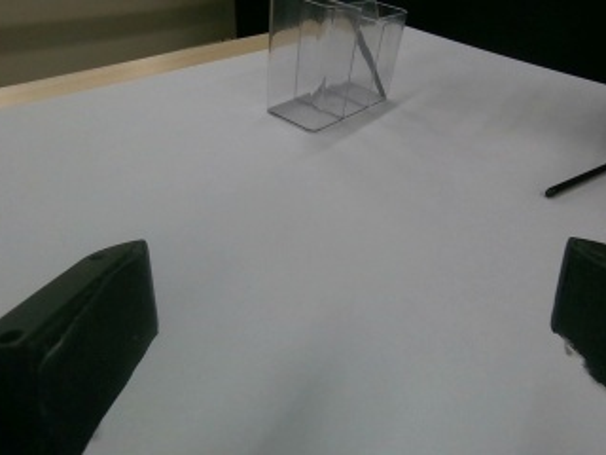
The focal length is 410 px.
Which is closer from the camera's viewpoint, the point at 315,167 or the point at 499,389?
the point at 499,389

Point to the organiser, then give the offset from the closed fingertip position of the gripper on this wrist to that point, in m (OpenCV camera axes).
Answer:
(328, 72), offset (0.008, -0.130, 0.213)

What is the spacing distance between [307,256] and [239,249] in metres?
0.040

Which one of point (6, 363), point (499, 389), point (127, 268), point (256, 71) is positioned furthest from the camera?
point (256, 71)

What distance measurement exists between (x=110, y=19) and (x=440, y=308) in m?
1.612

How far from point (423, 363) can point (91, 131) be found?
11.49 inches

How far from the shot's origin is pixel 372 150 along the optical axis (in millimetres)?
343

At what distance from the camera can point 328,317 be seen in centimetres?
20.7

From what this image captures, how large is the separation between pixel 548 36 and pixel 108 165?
773mm

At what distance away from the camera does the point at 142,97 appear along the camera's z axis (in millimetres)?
375

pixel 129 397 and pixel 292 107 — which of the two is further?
pixel 292 107

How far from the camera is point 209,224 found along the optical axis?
0.253 m

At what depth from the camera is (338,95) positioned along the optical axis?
0.353m

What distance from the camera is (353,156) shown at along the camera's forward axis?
0.332m

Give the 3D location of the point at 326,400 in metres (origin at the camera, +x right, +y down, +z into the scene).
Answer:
(0.010, 0.073, 0.173)

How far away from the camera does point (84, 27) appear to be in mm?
1374

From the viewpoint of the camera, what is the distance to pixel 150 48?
1.601m

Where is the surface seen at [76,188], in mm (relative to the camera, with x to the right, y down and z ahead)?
(-146, -25, 267)
